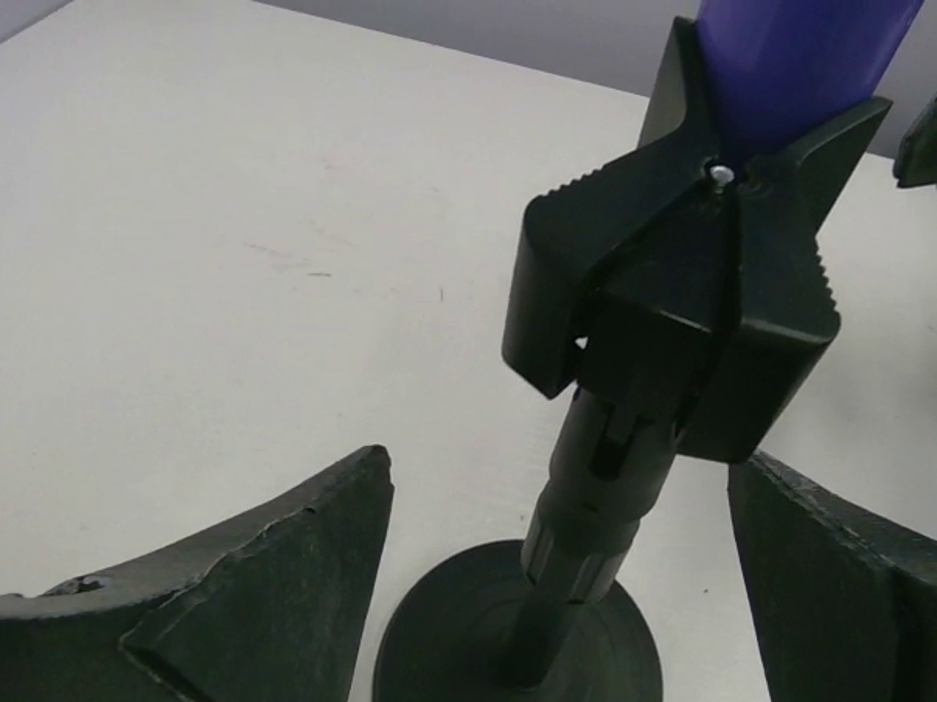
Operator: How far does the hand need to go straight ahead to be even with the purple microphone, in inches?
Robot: That'd be 0.8 inches.
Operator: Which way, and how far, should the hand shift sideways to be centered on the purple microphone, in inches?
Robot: Something like 1.4 inches to the right.
